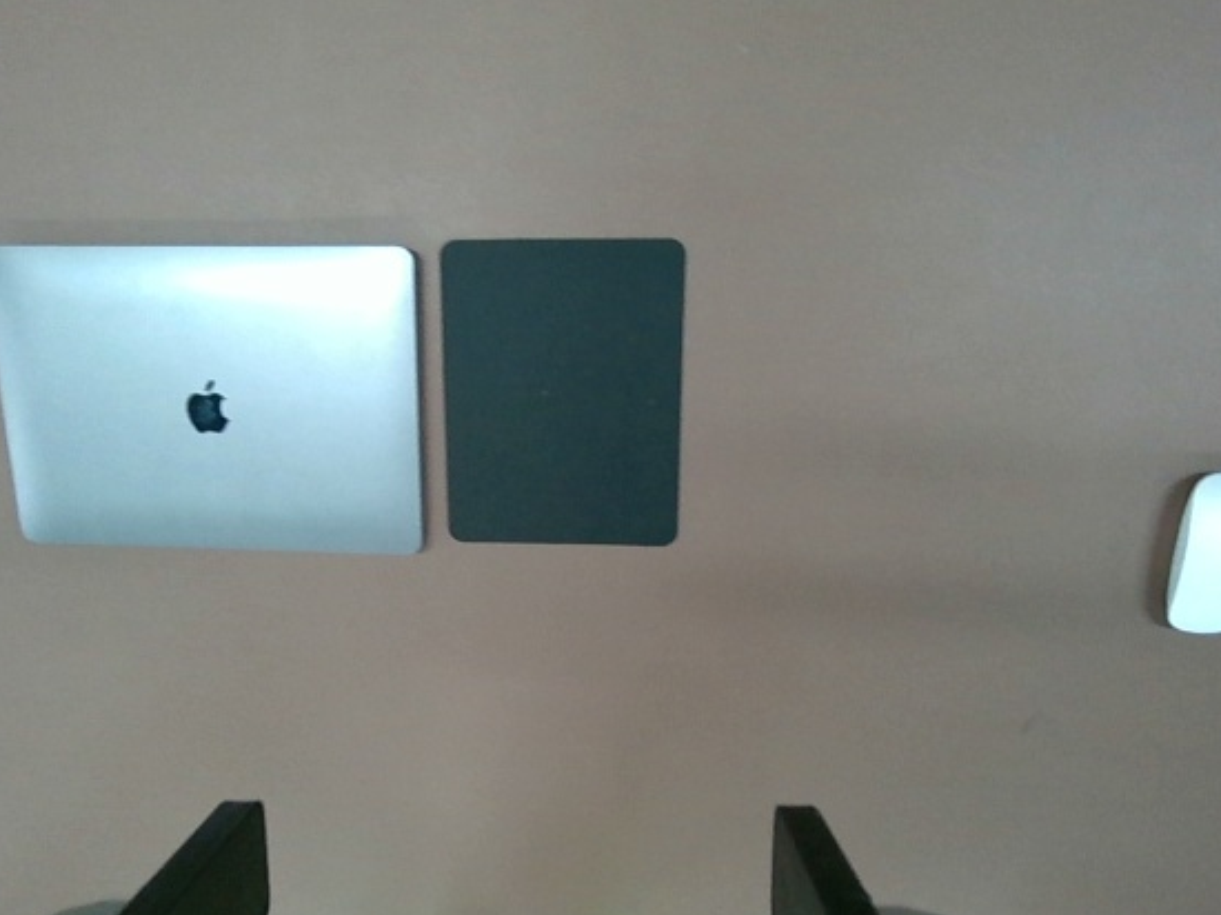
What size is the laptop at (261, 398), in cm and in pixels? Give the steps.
Actual size ≈ 30.6 cm
Edge pixels: (0, 397), (417, 400)
Size in the image = √((417 - 0)² + (400 - 397)²) = 417 px
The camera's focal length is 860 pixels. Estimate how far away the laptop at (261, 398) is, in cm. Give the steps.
Distance = focal length · actual size / size in the image = 860 · 30.6 / 417 = 63.1 cm
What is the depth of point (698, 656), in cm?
63.1
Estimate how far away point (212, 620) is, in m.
0.648
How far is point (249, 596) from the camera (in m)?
0.641
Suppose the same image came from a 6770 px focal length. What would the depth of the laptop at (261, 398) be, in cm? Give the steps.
Distance = focal length · actual size / size in the image = 6770 · 30.6 / 417 = 496.8 cm
